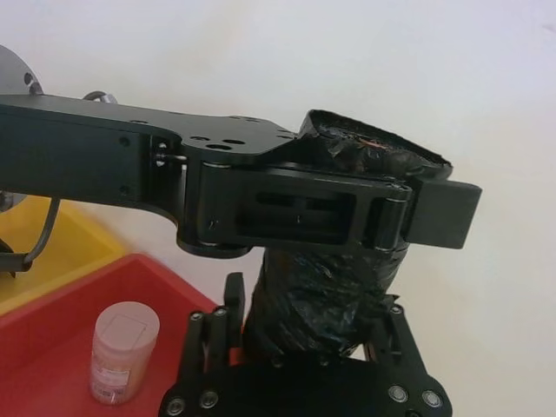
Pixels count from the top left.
| viewer distance to the bag located at (321, 287) (m) | 0.109 |
| pixel (122, 268) vs pixel (53, 118) nearer | pixel (53, 118) |
| estimated depth of pixel (540, 33) (m) | 0.191 |
| far object pixel (94, 251) vs pixel (455, 45) | pixel (94, 251) |
| pixel (153, 295) camera depth (m) | 0.361 |
| camera-to-pixel (182, 323) distance (m) | 0.356 |
| the bag located at (321, 287) to pixel (53, 118) dist (m) | 0.090 |
